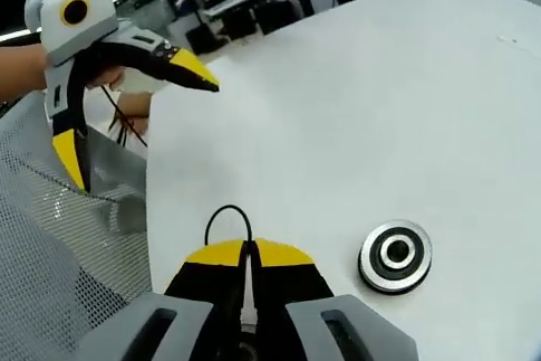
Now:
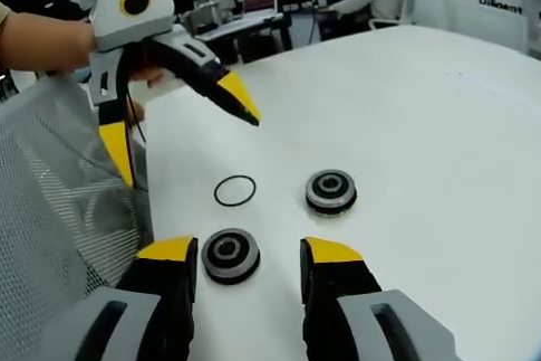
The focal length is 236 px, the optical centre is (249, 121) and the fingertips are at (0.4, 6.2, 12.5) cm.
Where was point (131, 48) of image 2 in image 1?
[81, 56]
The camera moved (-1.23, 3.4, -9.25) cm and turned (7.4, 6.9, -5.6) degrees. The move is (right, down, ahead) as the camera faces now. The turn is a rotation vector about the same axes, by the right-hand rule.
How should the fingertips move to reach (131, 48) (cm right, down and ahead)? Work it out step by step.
In image 1: (81, 56)
Lens distortion: too large to triangulate
Depth ~ 20.0 cm
Right of the camera ~ -11.5 cm
Down from the camera ~ -7.0 cm
From the fingertips = (right, down, depth) - fingertips = (-11.5, -7.0, 20.0) - (0.4, 6.2, 12.5) = (-11.9, -13.2, 7.5) cm
If I closed now, would that point be between the fingertips? no
